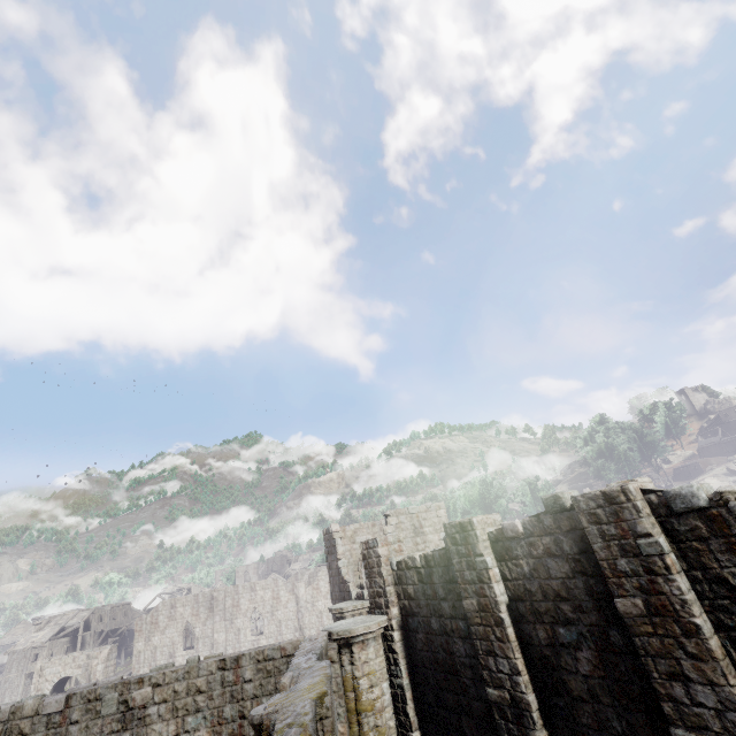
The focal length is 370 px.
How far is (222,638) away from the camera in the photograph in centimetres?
4347

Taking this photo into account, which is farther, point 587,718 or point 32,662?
point 32,662

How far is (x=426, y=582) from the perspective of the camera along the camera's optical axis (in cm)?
1234

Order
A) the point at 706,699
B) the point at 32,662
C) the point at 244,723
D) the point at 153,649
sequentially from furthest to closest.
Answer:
1. the point at 32,662
2. the point at 153,649
3. the point at 244,723
4. the point at 706,699

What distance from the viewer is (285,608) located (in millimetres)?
44625

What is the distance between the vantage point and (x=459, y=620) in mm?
11047

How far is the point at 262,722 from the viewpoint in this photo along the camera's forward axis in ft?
23.0

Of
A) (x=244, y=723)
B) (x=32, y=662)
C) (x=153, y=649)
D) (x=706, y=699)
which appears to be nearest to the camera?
(x=706, y=699)

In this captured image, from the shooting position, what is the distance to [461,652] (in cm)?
1085

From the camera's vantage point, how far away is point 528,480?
216 feet

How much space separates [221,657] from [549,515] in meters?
11.0

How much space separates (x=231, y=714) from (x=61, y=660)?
5098 cm

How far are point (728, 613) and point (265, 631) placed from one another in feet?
163

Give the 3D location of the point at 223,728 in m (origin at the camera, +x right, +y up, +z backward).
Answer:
(-4.22, -10.53, -10.75)

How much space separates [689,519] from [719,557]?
0.69 metres

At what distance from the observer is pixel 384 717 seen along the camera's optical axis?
1152 cm

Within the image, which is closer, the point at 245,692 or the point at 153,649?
the point at 245,692

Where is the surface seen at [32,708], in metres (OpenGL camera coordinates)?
(-9.88, -10.05, -10.84)

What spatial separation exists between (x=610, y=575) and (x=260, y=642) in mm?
48678

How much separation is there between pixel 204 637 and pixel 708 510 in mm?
54079

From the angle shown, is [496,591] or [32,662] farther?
[32,662]

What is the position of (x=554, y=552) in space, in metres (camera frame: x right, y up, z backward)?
(4.57, -4.52, -9.01)

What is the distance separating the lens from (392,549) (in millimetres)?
14312
